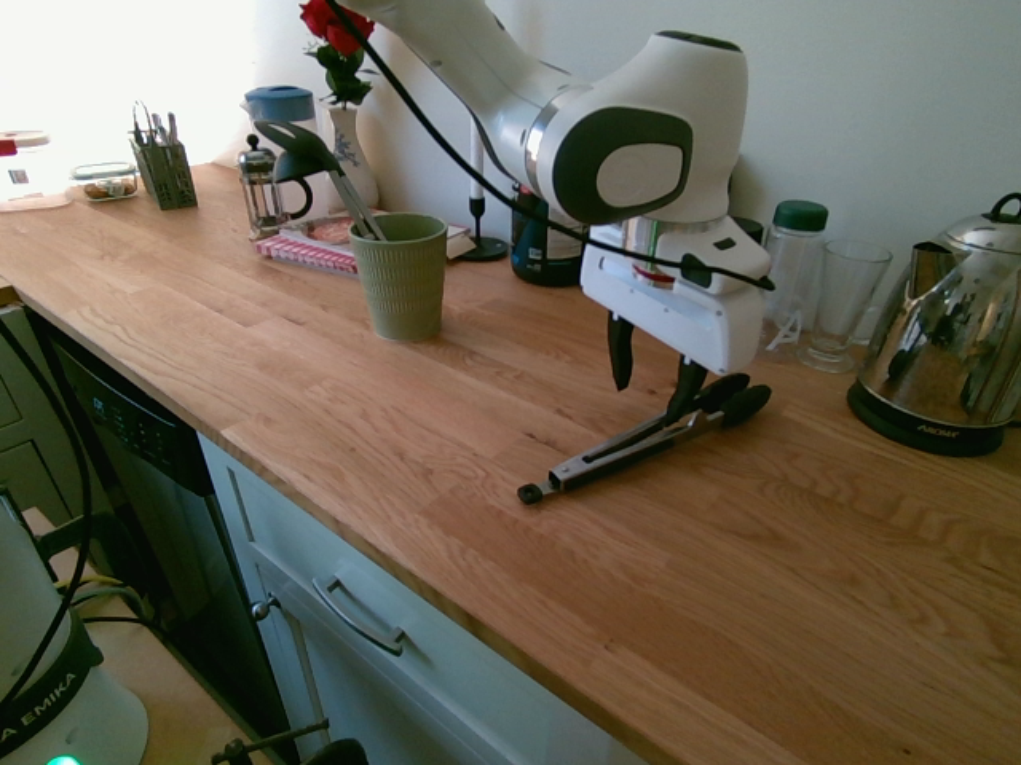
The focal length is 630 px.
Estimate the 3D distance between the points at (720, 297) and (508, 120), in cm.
22.1
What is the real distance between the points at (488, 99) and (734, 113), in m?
0.191
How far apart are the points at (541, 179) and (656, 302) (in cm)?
17.6
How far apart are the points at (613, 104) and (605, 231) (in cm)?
19.0
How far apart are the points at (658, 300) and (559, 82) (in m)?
0.206
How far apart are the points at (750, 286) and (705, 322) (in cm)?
4.6
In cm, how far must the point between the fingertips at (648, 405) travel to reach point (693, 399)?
6.6
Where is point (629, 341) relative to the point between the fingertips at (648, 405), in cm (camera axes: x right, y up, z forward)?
-2.1, 6.8, -0.5
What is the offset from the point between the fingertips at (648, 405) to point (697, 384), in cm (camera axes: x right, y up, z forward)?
3.1, 2.2, -7.3
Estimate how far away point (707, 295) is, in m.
0.508
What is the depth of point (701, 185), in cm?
49.0
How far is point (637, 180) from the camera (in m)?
0.448
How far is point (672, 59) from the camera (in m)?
0.441
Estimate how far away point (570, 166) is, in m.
0.435
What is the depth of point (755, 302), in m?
0.513
